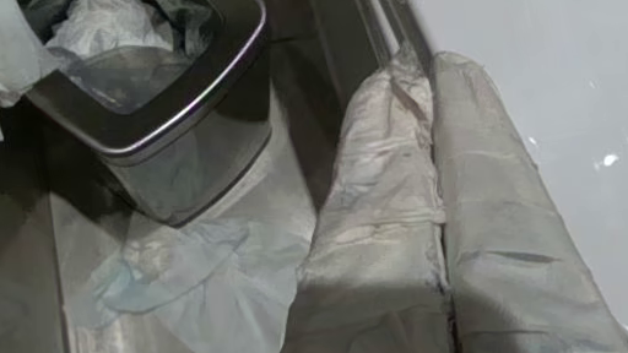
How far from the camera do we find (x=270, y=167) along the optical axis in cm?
88.2

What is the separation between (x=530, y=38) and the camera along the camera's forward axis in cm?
42.3

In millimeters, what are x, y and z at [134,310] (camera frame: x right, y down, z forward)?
(-184, 138, 841)

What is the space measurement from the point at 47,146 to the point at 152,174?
0.814ft

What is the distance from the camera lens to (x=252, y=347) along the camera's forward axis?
0.830m

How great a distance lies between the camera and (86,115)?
0.577 meters

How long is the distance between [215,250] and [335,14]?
277 mm

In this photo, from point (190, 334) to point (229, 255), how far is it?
0.089 m

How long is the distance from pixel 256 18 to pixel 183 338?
15.08 inches

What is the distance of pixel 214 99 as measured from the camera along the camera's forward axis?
0.584 m

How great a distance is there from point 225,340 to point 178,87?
339 mm

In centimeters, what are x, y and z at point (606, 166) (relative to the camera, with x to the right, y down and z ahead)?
(15.4, -0.5, 41.1)

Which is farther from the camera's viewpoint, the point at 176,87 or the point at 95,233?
the point at 95,233

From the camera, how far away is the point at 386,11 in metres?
0.457

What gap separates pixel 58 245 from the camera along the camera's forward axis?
0.860m

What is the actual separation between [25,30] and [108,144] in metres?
0.096

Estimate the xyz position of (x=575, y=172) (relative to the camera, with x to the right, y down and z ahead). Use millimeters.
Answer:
(137, -2, 409)

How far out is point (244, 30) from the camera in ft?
1.944

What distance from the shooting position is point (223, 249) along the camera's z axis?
84.5 centimetres
